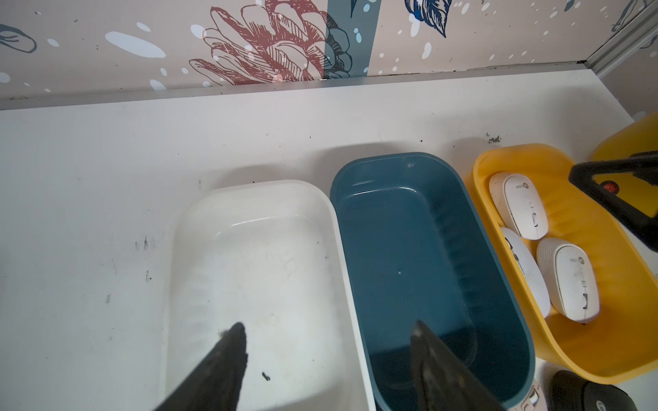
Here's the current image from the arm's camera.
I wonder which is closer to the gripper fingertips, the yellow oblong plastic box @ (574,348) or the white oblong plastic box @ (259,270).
The white oblong plastic box
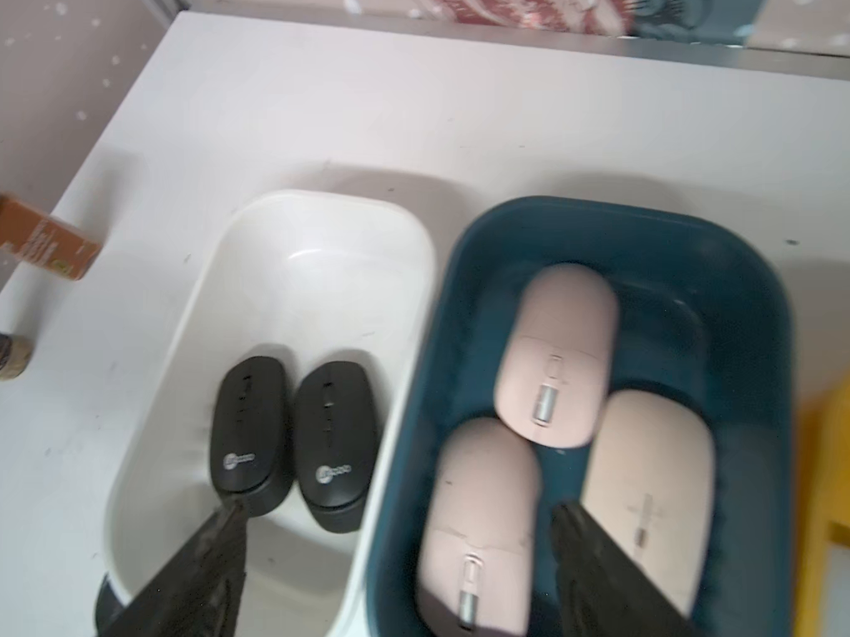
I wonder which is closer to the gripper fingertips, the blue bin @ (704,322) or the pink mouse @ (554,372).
The pink mouse
